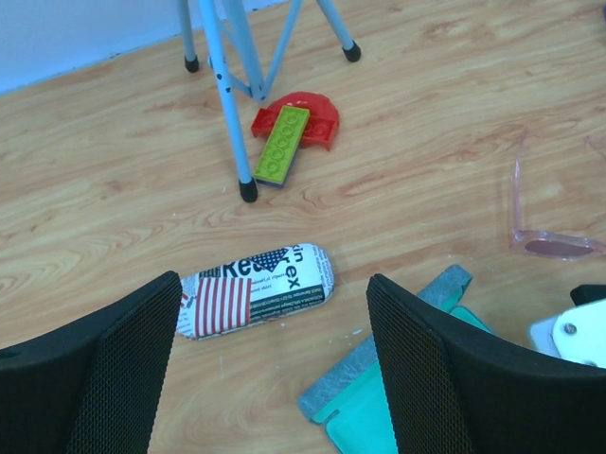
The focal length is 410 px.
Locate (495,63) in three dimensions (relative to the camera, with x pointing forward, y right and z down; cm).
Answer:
(50.3, 22.8, -19.5)

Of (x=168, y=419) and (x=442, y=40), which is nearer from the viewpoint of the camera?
(x=168, y=419)

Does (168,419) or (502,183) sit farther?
(502,183)

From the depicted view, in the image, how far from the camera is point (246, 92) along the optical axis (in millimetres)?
481

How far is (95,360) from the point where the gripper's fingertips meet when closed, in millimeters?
77

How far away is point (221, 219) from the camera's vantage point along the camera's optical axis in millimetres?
455

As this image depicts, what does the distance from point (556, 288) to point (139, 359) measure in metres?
0.384

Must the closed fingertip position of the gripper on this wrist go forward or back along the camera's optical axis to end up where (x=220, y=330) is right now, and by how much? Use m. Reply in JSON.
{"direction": "forward", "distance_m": 0.225}

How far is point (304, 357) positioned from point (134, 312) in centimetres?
29.7

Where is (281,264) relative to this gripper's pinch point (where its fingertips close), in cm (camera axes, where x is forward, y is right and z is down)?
(23.0, -0.9, 1.5)

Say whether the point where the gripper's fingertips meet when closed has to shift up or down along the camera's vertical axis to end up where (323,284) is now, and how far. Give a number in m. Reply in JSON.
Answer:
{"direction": "down", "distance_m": 0.032}

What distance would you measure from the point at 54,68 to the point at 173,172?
31.6 centimetres

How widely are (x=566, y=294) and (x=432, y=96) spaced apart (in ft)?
0.847

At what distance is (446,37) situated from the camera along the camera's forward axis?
20.98 inches

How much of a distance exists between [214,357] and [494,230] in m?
0.298

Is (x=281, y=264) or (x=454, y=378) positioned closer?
(x=454, y=378)

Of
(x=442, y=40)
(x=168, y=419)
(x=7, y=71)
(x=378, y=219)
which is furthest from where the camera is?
(x=7, y=71)

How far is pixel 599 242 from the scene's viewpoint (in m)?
0.393

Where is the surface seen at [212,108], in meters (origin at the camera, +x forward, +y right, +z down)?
(0.533, -0.120, -0.157)

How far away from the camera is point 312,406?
0.283m

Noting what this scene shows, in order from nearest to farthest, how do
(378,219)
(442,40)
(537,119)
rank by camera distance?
(378,219) → (537,119) → (442,40)

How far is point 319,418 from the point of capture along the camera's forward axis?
0.297 metres

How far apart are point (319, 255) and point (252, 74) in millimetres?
227

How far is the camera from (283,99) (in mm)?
503

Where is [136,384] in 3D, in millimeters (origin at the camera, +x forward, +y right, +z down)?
(102, -43, 41)

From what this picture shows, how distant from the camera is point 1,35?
55.1 centimetres

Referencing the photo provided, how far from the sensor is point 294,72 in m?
0.541
